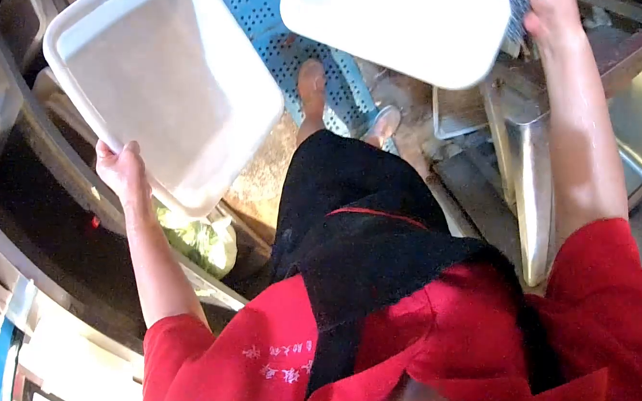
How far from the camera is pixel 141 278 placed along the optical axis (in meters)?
0.318

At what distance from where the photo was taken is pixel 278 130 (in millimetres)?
1109

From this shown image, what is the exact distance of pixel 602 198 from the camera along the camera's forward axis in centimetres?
18.4

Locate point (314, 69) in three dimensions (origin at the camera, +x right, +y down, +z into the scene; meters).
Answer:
(-0.030, -0.438, 0.928)

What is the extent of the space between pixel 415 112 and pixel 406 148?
6.17 inches

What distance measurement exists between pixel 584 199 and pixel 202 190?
53.8 cm

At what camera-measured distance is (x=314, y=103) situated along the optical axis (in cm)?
97.2

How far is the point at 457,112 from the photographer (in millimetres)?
1042

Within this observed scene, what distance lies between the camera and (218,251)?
3.338 feet

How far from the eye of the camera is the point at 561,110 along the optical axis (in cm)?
20.1

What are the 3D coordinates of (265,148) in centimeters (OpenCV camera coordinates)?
(-22.2, -20.3, 115.0)

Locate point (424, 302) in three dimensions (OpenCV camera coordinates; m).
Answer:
(0.074, 0.076, 0.199)

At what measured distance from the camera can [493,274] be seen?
0.199 m

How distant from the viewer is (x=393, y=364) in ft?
0.473
